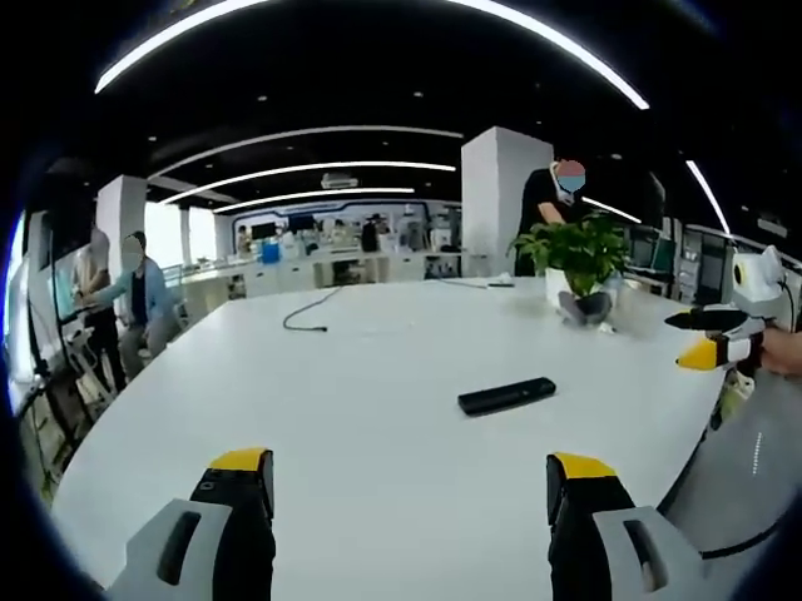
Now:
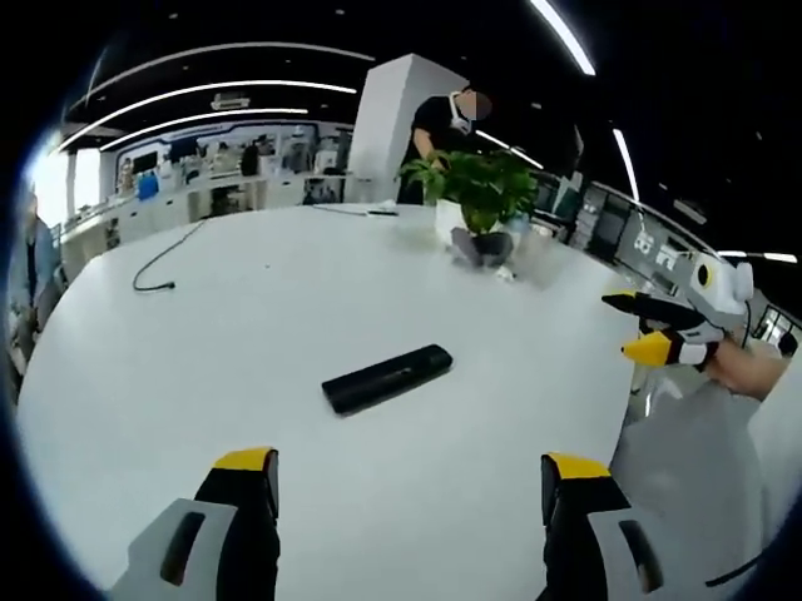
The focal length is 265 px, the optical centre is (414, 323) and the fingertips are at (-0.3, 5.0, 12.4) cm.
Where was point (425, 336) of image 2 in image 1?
[537, 372]
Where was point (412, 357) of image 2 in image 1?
[527, 384]
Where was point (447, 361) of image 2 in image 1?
[552, 388]
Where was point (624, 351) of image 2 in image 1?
[679, 362]
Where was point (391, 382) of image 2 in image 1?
[510, 399]
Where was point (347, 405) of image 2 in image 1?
[476, 410]
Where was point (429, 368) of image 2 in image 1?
[538, 392]
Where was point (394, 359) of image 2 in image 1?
[514, 384]
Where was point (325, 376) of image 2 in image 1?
[460, 391]
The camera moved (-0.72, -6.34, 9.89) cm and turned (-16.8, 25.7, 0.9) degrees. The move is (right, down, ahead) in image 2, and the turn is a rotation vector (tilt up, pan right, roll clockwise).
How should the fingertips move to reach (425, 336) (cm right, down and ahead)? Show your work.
Match in image 1: (537, 372)
Lens distortion: too large to triangulate
Estimated depth ≈ 36.0 cm
Right of the camera = (x - centre x) · depth / focal length = (425 - 414) · 36.0 / 265 = 1.5 cm
Down from the camera = (y - centre y) · depth / focal length = (336 - 323) · 36.0 / 265 = 1.8 cm
From the fingertips = (right, down, depth) - fingertips = (1.5, 1.8, 36.0) - (-0.3, 5.0, 12.4) = (1.8, -3.2, 23.6) cm
Is that point where the fingertips would close? no
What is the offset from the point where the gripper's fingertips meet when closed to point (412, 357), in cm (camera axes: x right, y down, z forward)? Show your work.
Match in image 1: (527, 384)
Lens distortion: too large to triangulate
Estimated depth ≈ 30.3 cm
Right of the camera = (x - centre x) · depth / focal length = (412 - 414) · 30.3 / 265 = -0.2 cm
Down from the camera = (y - centre y) · depth / focal length = (357 - 323) · 30.3 / 265 = 3.9 cm
From the fingertips = (right, down, depth) - fingertips = (-0.2, 3.9, 30.3) - (-0.3, 5.0, 12.4) = (0.1, -1.1, 17.9) cm
Is that point where the fingertips would close? no
